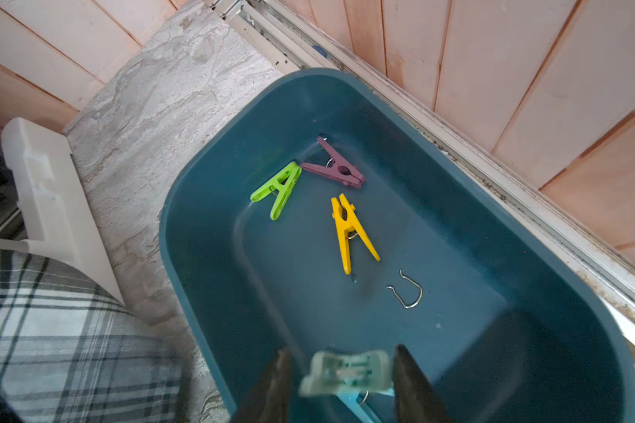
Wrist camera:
Q1. Horizontally in the image, is the yellow pin at pixel <346, 228> on the left or the right of the blue bin at pixel <449, 209>?
a) right b) left
A1. b) left

Q2. The teal clothespin at pixel <367, 419> stays still: does the gripper need to go right to line up with it?
a) No b) Yes
A2. b) Yes

Q3. Which way in the image should the gripper move, vertically, to back off from the teal clothespin at pixel <367, 419>? Select up or down.
a) down b) up
A3. b) up

